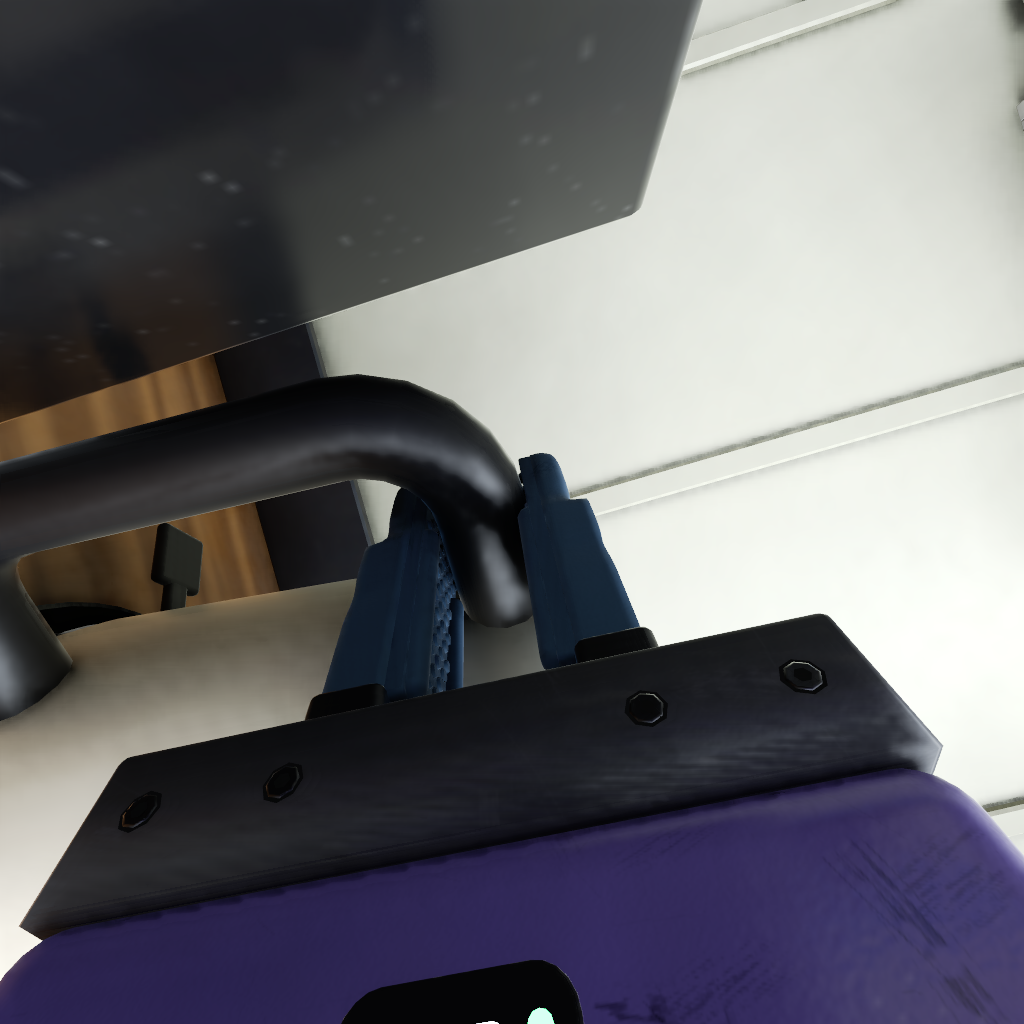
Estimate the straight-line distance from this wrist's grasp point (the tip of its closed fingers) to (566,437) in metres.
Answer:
0.256

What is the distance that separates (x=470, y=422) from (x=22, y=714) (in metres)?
0.147

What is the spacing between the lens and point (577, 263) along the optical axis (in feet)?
1.304

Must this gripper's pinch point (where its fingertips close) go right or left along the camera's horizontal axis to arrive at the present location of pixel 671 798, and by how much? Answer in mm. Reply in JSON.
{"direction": "right", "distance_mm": 23}

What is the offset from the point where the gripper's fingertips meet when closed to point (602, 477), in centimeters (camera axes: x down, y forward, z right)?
(-2.5, 24.3, 7.7)

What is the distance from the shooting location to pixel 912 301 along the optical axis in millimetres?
379

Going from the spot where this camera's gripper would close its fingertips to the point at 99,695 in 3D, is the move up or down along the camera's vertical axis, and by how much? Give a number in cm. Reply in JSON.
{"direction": "down", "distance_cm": 5.1}

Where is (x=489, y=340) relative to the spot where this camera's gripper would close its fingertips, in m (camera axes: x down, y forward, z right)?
(-0.132, 0.249, -0.010)

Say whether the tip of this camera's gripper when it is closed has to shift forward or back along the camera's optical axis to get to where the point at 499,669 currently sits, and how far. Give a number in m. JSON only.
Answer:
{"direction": "back", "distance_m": 0.022}

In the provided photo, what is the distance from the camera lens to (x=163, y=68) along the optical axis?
0.247 feet

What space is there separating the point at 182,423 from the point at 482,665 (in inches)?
3.49

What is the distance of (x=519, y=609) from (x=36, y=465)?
0.374 feet

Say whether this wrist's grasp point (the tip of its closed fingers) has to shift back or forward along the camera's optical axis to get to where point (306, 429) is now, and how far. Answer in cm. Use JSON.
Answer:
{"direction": "back", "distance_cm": 4.6}

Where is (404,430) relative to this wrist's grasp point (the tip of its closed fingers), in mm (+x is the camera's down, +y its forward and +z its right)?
(-16, -44, -15)

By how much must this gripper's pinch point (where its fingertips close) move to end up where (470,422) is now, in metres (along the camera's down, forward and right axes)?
(-0.019, -0.035, -0.002)

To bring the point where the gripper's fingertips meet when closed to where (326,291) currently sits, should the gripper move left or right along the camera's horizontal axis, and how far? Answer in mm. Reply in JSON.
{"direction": "left", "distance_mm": 45}

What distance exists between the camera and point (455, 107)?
9.7cm

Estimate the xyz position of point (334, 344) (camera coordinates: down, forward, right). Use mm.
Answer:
(-133, 412, -141)

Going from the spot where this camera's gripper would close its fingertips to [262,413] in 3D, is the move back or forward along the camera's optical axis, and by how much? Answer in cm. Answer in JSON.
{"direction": "back", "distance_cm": 4.4}

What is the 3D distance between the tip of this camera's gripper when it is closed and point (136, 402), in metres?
0.273
